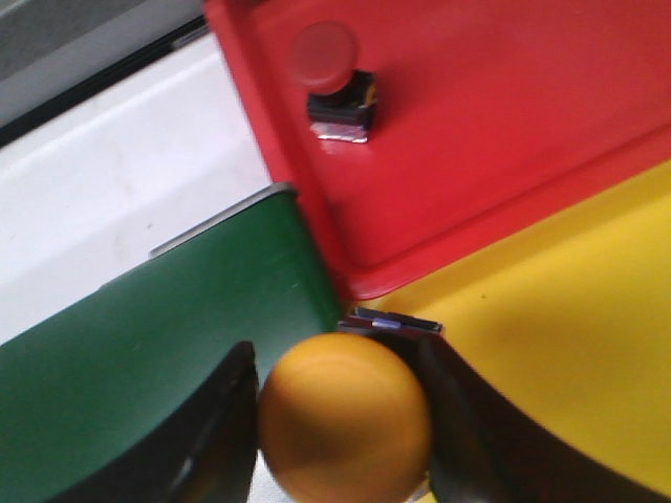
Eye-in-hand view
**Does the red button fit in 6.5 centimetres of space side to side? Reply YES or NO.**
YES

**At what distance from the camera does the yellow tray at (558,311) appear?**
28.2 centimetres

